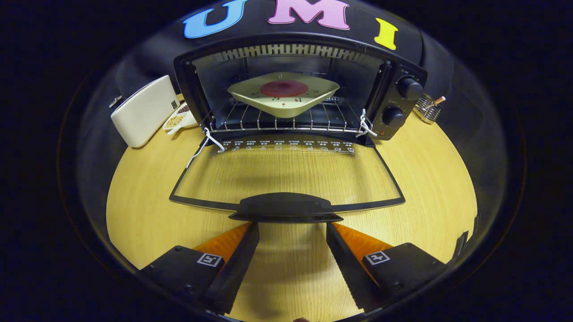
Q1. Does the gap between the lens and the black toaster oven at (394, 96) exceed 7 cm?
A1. Yep

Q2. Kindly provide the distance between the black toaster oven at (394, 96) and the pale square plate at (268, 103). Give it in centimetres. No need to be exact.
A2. 16 cm

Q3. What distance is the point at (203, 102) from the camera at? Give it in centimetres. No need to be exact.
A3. 16 cm

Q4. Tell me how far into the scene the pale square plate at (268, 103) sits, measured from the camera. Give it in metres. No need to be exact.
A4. 0.15 m

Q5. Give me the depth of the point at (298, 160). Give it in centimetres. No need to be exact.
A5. 22 cm

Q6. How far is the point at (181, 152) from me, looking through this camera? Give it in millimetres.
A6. 221 mm

